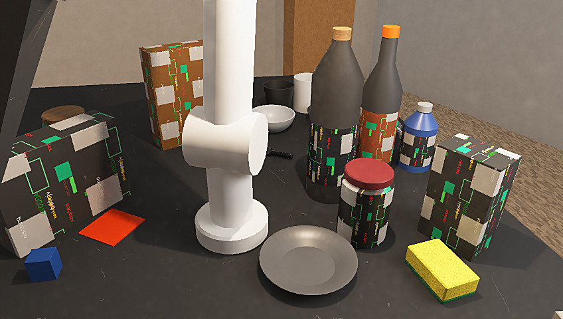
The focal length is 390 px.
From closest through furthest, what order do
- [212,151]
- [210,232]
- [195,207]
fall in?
[212,151] → [210,232] → [195,207]

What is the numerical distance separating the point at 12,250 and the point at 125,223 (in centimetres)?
16.5

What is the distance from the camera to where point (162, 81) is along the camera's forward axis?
84.5 centimetres

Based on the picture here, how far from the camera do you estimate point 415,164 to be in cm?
83.4

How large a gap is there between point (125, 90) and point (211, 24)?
0.873 metres

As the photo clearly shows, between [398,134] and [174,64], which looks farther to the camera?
[398,134]

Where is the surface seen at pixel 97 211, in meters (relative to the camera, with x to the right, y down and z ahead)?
(-0.329, 0.092, 0.701)

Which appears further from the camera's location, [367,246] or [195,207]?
[195,207]

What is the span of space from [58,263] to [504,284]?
2.141 ft

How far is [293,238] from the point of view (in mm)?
636

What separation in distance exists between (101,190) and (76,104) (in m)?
0.582

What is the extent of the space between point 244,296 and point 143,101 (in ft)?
2.706

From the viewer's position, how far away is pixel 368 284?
1.864ft

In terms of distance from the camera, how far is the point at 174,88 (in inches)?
34.18

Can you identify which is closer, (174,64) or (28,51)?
(28,51)

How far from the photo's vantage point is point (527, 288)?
0.567 metres

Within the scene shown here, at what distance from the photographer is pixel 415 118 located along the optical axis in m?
0.806

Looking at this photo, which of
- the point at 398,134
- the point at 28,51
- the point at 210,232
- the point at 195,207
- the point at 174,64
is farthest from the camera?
the point at 398,134

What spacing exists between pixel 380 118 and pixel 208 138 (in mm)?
353

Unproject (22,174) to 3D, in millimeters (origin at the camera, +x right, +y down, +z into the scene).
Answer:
(-377, 22, 571)

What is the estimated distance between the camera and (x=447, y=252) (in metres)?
0.581

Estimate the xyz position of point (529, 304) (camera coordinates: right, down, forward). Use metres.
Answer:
(0.342, 0.199, 0.542)

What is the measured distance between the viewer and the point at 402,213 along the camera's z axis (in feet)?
2.352
